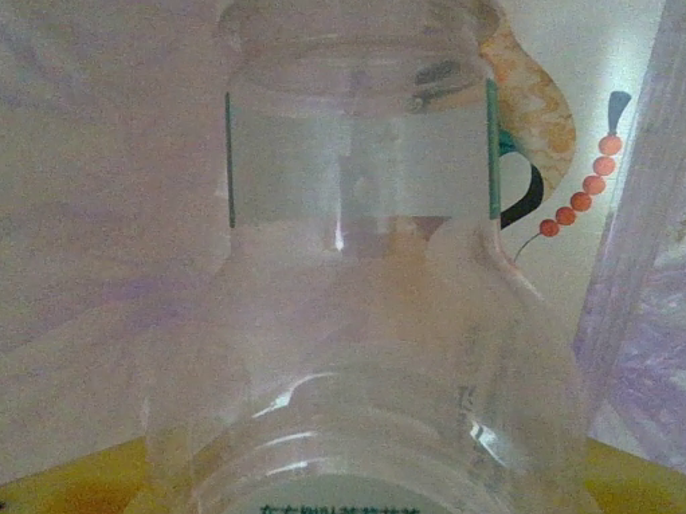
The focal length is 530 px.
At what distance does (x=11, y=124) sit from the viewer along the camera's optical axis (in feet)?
0.586

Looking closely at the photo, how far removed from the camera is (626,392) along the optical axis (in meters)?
0.164

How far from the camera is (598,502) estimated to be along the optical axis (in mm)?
70

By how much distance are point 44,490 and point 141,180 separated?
134 mm

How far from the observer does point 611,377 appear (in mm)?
163

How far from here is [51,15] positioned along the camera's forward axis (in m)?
0.164

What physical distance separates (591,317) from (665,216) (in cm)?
3.6

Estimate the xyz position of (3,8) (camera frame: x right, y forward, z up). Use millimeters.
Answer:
(-101, 158, 74)

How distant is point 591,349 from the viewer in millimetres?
161

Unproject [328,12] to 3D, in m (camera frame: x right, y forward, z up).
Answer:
(-0.002, 0.084, 0.039)

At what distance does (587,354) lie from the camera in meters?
0.161

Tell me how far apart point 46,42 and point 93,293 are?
3.44 inches

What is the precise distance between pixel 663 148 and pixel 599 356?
0.065 m

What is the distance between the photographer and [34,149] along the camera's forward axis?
0.597 feet

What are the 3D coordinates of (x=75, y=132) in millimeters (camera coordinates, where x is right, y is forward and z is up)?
(-90, 179, 42)

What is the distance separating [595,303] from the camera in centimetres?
15.6

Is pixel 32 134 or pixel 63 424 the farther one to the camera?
pixel 63 424

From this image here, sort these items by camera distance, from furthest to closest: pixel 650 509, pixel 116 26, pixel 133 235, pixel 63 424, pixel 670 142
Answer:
pixel 63 424
pixel 133 235
pixel 116 26
pixel 670 142
pixel 650 509

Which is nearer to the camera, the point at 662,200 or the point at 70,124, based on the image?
the point at 662,200

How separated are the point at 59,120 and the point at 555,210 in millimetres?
162

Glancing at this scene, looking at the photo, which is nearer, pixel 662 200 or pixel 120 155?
pixel 662 200

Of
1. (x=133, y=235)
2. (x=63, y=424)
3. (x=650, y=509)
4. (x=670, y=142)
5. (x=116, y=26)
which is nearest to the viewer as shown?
(x=650, y=509)
